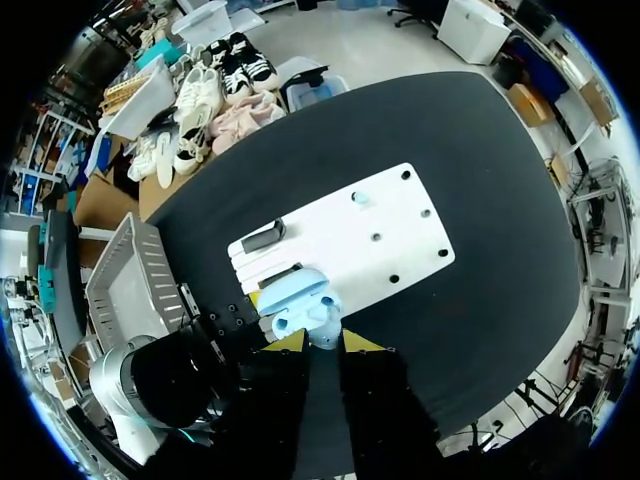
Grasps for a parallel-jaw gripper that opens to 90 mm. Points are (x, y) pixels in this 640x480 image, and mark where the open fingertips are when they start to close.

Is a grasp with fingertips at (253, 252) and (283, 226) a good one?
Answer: No

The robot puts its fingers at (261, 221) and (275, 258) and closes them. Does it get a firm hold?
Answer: Yes

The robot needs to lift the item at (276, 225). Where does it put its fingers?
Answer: [[263, 225], [274, 253]]

